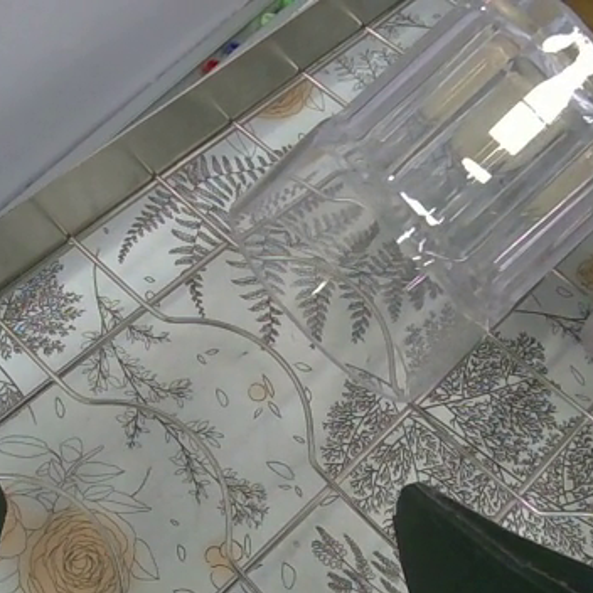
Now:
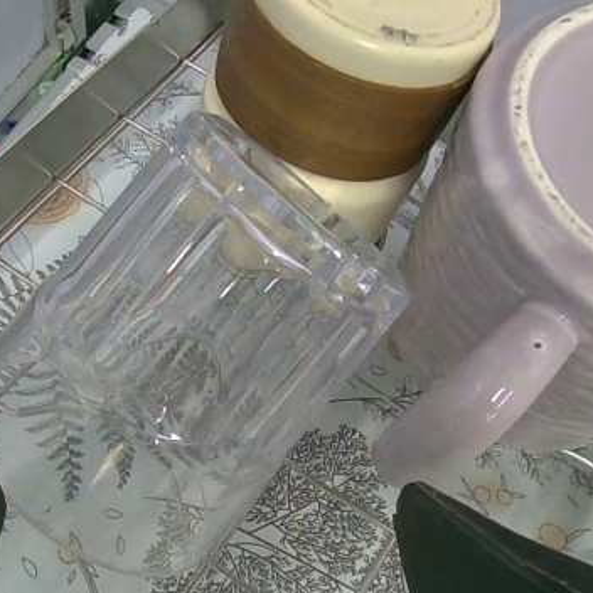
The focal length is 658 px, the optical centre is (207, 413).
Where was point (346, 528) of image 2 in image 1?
[514, 422]
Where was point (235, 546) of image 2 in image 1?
[408, 417]
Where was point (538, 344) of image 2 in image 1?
out of view
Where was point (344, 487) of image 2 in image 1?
[517, 387]
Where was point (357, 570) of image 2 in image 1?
[520, 460]
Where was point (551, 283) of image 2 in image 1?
out of view
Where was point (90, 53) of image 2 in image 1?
out of view
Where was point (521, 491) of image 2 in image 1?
out of view
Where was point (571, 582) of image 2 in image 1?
on the gripper
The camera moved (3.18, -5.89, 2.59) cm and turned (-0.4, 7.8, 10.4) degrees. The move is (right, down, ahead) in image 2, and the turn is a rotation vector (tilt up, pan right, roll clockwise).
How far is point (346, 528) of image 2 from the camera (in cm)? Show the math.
In image 1: (514, 422)
Lens distortion: small
Corrected for the turn = (514, 422) rotated by (0.4, -7.8, -10.4) degrees = (408, 372)
Shift in y = 372 - 528 = -156 px
Pixels from centre = 372 - 413 = -41 px
Depth = (focal length * move down - pixels from centre * move ahead) / shift = (658 * (-5.89) - (-41) * 2.59) / (-156) = (-3875.62 - (-106.19)) / (-156) = -3769.43 / (-156) = 24.2 cm
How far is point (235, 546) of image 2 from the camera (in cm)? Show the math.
In image 1: (408, 417)
Lens distortion: small
Corrected for the turn = (408, 417) rotated by (0.4, -7.8, -10.4) degrees = (311, 385)
Shift in y = 385 - 546 = -161 px
Pixels from centre = 385 - 413 = -28 px
Depth = (focal length * move down - pixels from centre * move ahead) / shift = (658 * (-5.89) - (-28) * 2.59) / (-161) = (-3875.62 - (-72.52)) / (-161) = -3803.1 / (-161) = 23.6 cm
